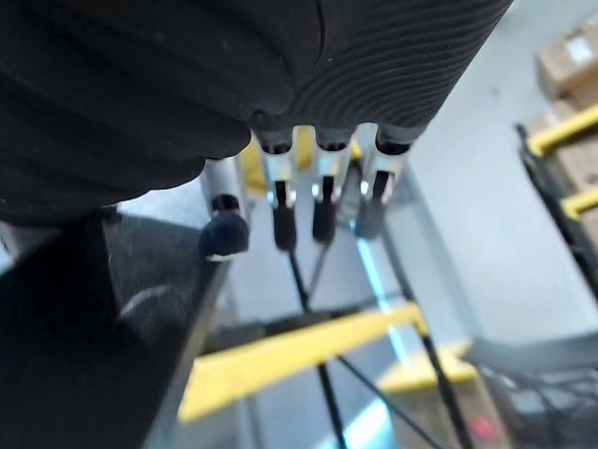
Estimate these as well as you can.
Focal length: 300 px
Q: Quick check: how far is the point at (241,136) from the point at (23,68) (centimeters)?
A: 4.0
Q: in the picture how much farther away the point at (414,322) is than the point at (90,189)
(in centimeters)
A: 71.4
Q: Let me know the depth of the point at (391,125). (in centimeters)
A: 9.2
